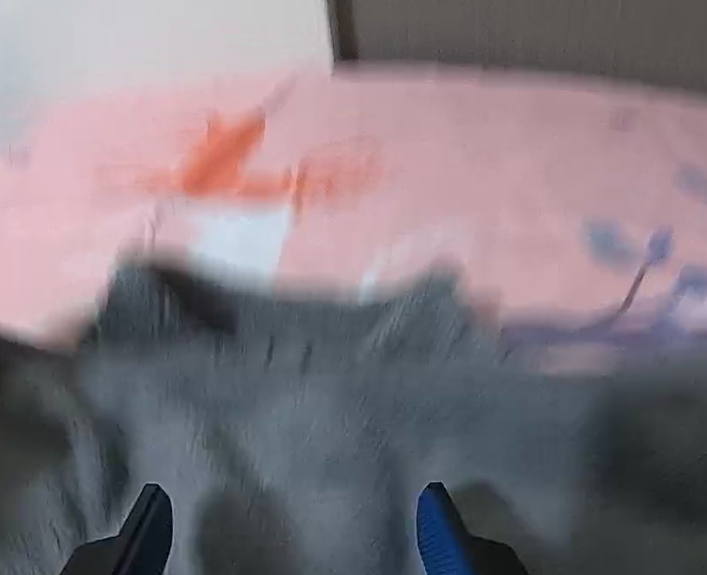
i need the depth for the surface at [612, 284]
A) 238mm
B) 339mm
A) 238mm
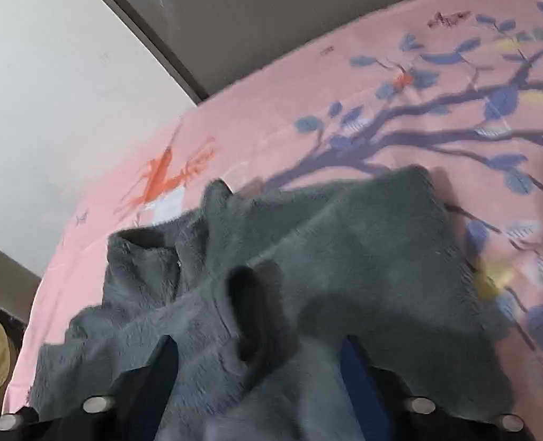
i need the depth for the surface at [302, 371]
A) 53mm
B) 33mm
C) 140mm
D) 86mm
C) 140mm
